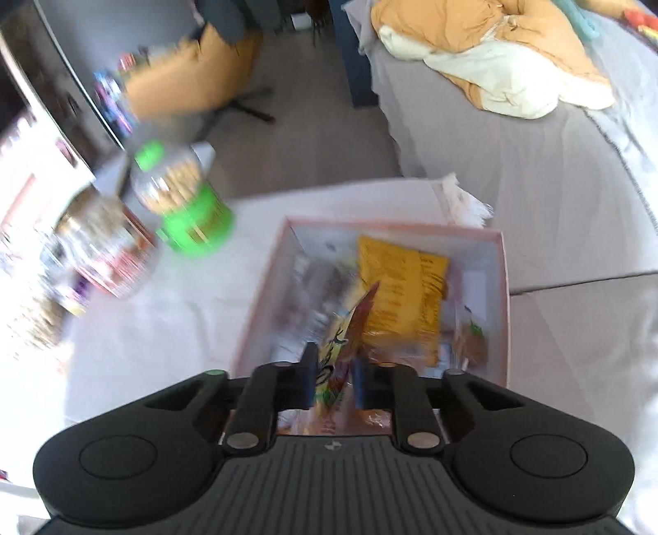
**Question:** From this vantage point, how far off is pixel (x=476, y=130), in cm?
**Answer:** 50.9 centimetres

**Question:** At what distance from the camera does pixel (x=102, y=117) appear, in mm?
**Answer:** 1745 millimetres

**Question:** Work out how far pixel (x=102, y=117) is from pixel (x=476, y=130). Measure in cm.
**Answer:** 273.1 centimetres

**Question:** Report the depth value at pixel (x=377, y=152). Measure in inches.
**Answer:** 48.0 inches

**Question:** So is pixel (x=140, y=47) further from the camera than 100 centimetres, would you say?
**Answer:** yes

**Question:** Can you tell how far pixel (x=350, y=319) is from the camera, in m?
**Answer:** 0.239 metres

